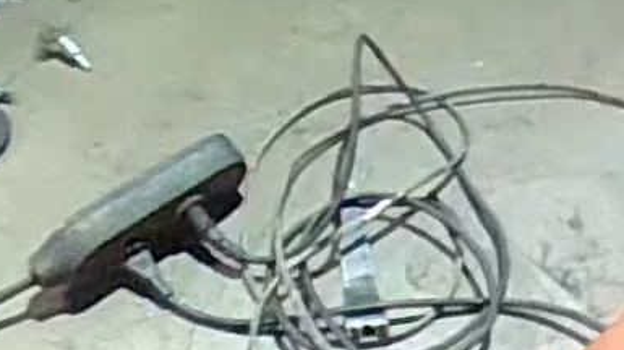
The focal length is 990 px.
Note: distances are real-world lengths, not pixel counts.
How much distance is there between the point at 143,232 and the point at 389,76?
292 mm

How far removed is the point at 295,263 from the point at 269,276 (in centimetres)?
2.2

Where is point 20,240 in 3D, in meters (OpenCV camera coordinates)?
(-0.231, 0.052, 0.781)

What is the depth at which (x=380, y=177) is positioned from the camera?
0.810 metres

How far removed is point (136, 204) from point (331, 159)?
0.180m

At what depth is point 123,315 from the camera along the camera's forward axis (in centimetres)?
72.2

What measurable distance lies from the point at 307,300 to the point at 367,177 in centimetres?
13.3

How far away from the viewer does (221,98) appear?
91.0 cm

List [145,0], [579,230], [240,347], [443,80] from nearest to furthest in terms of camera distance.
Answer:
[240,347] < [579,230] < [443,80] < [145,0]

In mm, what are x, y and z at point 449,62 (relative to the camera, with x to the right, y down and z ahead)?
(129, -105, 923)

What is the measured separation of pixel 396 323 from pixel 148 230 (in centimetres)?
19.8

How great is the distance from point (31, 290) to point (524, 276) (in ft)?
1.210

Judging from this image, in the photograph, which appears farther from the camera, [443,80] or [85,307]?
[443,80]

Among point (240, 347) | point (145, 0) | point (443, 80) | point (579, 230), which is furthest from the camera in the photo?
point (145, 0)

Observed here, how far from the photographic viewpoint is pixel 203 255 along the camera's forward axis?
75.5 centimetres

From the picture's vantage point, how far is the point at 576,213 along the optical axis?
80.7cm

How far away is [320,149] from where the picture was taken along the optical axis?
85.1 cm

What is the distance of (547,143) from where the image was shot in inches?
34.24

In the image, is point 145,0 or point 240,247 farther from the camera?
point 145,0

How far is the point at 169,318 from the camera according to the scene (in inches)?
28.44

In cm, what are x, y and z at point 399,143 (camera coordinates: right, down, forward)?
(7.5, -2.7, 85.0)

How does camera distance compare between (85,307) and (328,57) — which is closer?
(85,307)

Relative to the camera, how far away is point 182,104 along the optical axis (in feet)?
3.009
